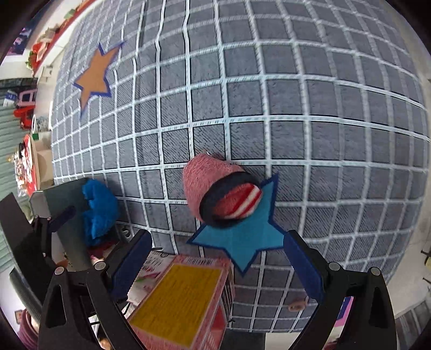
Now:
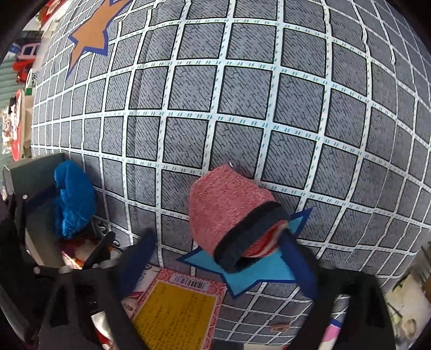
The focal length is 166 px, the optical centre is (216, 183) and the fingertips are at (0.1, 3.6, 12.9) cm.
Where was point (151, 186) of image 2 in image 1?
[159, 183]
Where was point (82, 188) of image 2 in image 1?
[107, 198]
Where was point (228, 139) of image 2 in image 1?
[202, 137]
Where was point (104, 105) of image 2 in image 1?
[117, 133]
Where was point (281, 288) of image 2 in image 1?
[280, 256]
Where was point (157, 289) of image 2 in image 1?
[172, 269]
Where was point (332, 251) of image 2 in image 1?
[314, 209]
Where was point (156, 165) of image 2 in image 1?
[160, 167]
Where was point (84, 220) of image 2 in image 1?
[110, 222]
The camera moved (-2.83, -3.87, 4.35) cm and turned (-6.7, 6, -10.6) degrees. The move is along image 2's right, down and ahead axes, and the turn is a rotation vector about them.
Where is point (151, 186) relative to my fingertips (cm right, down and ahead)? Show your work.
Match in image 1: (159, 183)
Lens distortion: small
With the camera's turn undone = (159, 183) rotated by (6.7, -6, 10.6) degrees = (141, 150)
Disparity in y = 150 − 186 = -36 px
Pixels from centre = 150 − 183 = -33 px
Depth = (focal length × move down − pixels from centre × move ahead) ÷ disparity = (166 × (-3.87) − (-33) × 4.35) ÷ (-36) = (-642.42 − (-143.55)) ÷ (-36) = -498.87 ÷ (-36) = 13.9 cm
Right of the camera ≈ -5.8 cm
Down from the camera ≈ 0.3 cm
Offset = (right, down, depth) − fingertips = (-5.8, 0.3, 13.9) − (0.1, 3.6, 12.9) = (-5.9, -3.3, 1.0) cm
Between the fingers? no
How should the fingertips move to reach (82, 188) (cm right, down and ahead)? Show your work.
Match in image 1: (107, 198)
Lens distortion: too large to triangulate
Depth ≈ 13.8 cm
Right of the camera ≈ -14.8 cm
Down from the camera ≈ 0.5 cm
Offset = (right, down, depth) − fingertips = (-14.8, 0.5, 13.8) − (0.1, 3.6, 12.9) = (-14.9, -3.1, 0.9) cm
Between the fingers? no
